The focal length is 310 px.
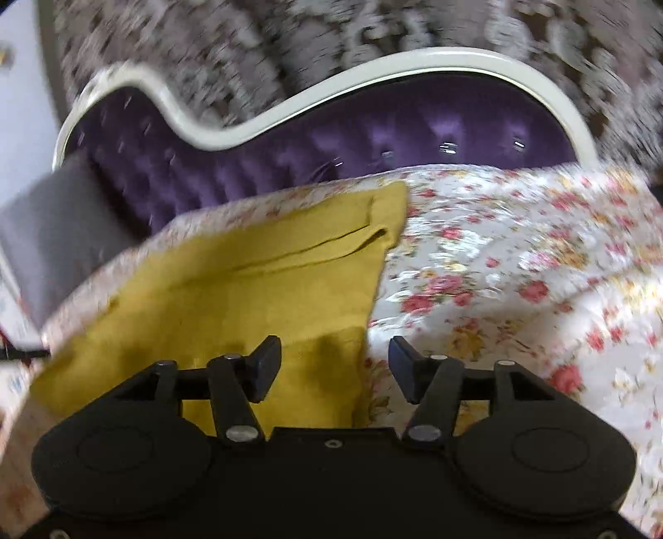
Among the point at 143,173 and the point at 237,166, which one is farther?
the point at 143,173

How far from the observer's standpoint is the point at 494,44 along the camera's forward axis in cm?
30.1

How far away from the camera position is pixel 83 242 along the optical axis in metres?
0.55

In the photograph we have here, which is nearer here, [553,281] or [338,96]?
[553,281]

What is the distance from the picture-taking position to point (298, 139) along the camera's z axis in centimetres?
48.8

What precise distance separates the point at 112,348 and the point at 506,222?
438 millimetres

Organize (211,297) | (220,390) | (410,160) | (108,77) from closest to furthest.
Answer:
(220,390), (211,297), (410,160), (108,77)

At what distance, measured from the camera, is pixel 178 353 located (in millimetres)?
237

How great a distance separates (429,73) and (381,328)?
367 millimetres

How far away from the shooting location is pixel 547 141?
31.5cm

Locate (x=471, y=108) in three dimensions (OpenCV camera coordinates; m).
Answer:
(0.181, -0.219, 0.341)

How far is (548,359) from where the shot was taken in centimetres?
13.6

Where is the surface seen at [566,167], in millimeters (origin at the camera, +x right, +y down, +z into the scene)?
(306, -140, 306)

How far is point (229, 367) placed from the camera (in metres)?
0.09

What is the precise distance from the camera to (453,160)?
1.264 ft

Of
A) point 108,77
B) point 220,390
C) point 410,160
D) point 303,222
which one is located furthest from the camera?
point 108,77

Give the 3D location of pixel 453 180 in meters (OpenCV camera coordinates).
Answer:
(0.147, -0.115, 0.352)

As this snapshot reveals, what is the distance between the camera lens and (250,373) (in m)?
0.10

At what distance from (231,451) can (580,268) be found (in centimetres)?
25.0

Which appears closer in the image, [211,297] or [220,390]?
[220,390]

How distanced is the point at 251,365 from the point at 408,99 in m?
0.41

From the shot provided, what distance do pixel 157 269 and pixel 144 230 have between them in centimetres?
43.1

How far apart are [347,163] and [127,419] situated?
1.522 feet
